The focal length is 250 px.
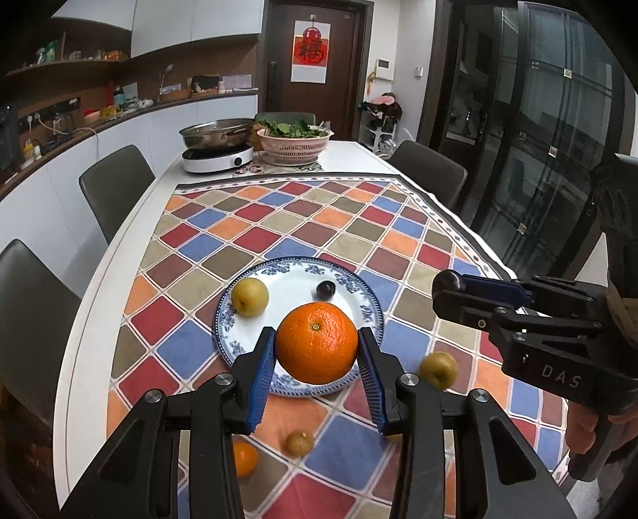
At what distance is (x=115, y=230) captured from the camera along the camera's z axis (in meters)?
0.577

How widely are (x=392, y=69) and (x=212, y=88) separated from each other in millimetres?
1619

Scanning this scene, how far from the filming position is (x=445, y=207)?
0.677 meters

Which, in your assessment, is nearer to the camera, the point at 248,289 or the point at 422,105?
the point at 248,289

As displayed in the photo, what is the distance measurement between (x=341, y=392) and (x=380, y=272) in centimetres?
21.4

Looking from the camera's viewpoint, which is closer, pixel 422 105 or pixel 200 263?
pixel 200 263

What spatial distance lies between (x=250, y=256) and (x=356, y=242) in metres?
0.196

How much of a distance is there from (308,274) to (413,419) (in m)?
0.318

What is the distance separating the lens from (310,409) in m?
0.230

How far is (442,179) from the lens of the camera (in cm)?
70.1

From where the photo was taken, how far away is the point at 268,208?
0.529 m

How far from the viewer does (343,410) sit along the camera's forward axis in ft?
0.759

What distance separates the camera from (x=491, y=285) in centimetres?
13.4

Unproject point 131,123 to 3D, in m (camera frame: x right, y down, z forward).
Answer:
(-1.209, -0.968, 1.040)

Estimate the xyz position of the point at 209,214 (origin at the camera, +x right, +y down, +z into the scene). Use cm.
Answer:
(-23.9, -12.7, 50.0)

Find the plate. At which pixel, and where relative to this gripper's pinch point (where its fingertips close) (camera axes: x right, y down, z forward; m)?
[293, 280], offset (-0.033, -0.022, 0.233)

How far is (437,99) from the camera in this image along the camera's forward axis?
1385 mm

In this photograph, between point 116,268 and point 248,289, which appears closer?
point 248,289
